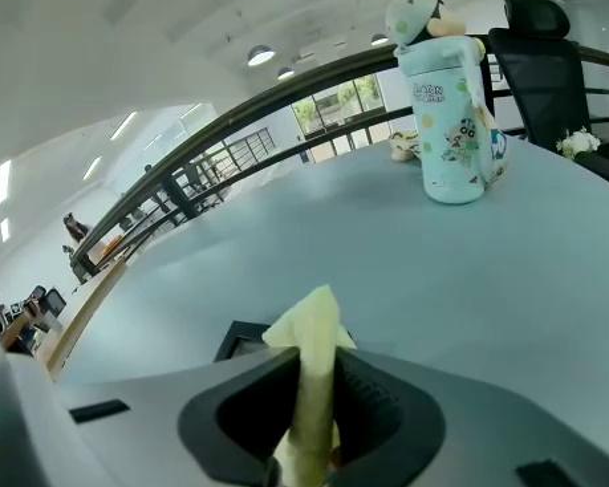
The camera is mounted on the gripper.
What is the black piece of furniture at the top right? An office chair
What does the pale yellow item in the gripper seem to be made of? Soft fabric
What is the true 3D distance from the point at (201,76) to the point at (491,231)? Measured point to point, the point at (201,76) and the point at (491,231) are 218.9 inches apart.
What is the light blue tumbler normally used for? It is used for holding and carrying drinks.
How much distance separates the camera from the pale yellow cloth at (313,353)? The pale yellow cloth at (313,353) appears at a camera distance of 3.5 inches.
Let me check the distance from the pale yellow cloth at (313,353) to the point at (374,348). The vector from the pale yellow cloth at (313,353) to the point at (374,348) has a length of 2.3 inches.
